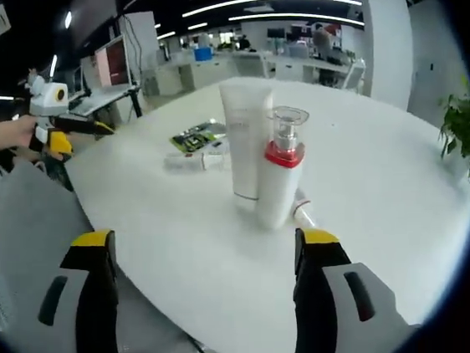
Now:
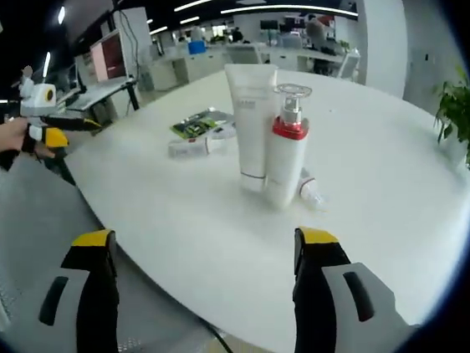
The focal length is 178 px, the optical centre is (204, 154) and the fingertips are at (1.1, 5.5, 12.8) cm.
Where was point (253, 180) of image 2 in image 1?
[247, 201]
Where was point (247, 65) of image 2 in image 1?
[244, 83]
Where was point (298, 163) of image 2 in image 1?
[291, 189]
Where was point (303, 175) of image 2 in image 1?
[298, 197]
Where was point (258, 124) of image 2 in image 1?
[252, 146]
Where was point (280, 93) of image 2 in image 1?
[274, 119]
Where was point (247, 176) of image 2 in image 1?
[240, 197]
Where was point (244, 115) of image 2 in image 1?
[238, 138]
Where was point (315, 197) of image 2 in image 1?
[309, 220]
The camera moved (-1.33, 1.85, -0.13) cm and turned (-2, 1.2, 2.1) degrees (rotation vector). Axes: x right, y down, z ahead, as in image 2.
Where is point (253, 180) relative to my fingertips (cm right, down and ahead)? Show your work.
Same point in image 1: (247, 201)
Lens distortion: too large to triangulate
Depth by eye ≈ 25.2 cm
Right of the camera ≈ 7.2 cm
Down from the camera ≈ 3.7 cm
From the fingertips = (right, down, depth) − fingertips = (7.2, 3.7, 25.2) − (1.1, 5.5, 12.8) = (6.1, -1.8, 12.4) cm
Is that point where the fingertips would close? no
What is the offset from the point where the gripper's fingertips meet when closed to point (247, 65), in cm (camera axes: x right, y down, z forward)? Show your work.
Same point in image 1: (244, 83)
Lens distortion: too large to triangulate
Depth by eye ≈ 17.1 cm
Right of the camera ≈ 4.6 cm
Down from the camera ≈ -9.7 cm
From the fingertips = (right, down, depth) − fingertips = (4.6, -9.7, 17.1) − (1.1, 5.5, 12.8) = (3.5, -15.2, 4.3) cm
Is that point where the fingertips would close? no
